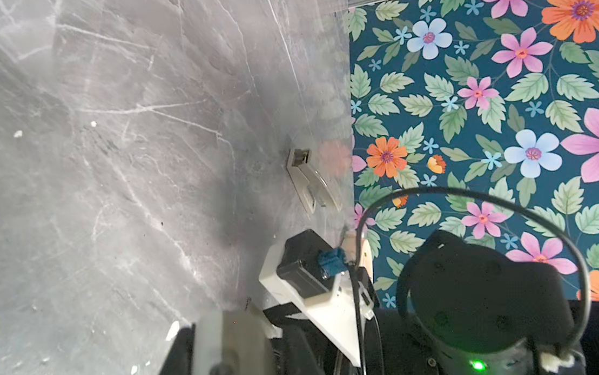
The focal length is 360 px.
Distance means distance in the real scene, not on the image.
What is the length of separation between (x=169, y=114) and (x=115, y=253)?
9.1 centimetres

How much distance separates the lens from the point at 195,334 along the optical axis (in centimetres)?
8.8

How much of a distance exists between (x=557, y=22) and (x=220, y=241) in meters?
0.81

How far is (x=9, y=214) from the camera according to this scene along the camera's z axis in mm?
136

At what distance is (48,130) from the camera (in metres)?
0.15

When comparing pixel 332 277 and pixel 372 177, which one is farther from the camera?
pixel 372 177

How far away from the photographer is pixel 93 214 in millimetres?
177

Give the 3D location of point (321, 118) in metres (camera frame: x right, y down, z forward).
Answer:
(0.032, -0.107, 0.596)

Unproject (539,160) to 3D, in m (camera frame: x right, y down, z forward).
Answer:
(0.455, -0.055, 0.781)

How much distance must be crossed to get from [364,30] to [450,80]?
0.23m

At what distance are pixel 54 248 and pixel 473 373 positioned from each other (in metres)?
0.22

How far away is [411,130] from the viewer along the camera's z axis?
858 mm

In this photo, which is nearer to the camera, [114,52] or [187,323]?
[114,52]

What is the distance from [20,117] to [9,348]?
90 mm

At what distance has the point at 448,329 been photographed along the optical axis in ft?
0.69

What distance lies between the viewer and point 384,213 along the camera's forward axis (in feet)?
2.87

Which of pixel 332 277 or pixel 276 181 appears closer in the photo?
pixel 332 277

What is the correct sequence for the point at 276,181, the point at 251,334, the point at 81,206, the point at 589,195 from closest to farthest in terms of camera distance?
the point at 251,334 < the point at 81,206 < the point at 276,181 < the point at 589,195

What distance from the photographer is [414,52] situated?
85.4cm

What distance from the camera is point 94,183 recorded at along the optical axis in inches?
6.92

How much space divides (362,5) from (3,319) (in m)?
0.92

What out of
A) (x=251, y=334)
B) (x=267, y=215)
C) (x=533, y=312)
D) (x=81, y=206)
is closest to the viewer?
(x=251, y=334)

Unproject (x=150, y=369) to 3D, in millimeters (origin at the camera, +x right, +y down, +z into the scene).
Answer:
(-91, 101, 220)
